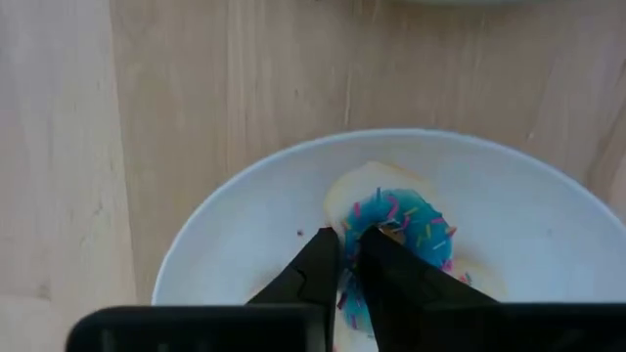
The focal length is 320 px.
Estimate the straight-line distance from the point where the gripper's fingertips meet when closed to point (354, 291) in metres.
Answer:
0.019

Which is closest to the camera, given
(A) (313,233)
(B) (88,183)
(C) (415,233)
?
(C) (415,233)

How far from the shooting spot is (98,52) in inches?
5.46

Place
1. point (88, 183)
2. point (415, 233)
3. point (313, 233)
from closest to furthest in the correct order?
point (415, 233)
point (313, 233)
point (88, 183)

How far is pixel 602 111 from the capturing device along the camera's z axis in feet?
0.397

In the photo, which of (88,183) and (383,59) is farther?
(88,183)

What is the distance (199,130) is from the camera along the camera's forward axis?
143mm

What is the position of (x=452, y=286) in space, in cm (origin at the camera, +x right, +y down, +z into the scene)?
(2.8, 2.2, 6.4)

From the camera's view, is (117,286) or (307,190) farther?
(117,286)

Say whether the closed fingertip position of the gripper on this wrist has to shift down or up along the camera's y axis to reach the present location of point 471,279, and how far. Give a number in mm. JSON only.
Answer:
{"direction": "down", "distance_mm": 21}

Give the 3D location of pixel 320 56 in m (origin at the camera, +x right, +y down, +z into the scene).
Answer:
(0.002, -0.050, 0.128)

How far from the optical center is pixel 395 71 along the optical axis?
126 millimetres

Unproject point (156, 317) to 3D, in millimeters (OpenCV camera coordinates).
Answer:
(-18, 15, 35)

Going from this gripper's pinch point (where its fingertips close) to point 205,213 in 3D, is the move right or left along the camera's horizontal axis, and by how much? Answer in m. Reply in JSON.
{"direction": "left", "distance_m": 0.054}

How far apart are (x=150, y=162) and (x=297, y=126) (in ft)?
0.242

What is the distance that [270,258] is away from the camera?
0.138m

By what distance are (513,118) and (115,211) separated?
18.8 cm

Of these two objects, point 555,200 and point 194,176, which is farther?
point 194,176

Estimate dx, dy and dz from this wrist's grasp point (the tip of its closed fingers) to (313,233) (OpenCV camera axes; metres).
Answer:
(-0.011, 0.004, 0.023)

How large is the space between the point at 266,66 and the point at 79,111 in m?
0.093

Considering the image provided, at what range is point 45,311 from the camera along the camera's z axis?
0.183 metres

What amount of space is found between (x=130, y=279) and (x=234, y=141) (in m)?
0.098

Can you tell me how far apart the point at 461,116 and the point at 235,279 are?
11.9cm

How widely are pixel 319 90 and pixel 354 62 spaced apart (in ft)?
0.059

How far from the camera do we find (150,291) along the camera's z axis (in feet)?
0.556

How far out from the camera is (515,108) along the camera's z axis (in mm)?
124

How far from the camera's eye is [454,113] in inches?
5.02
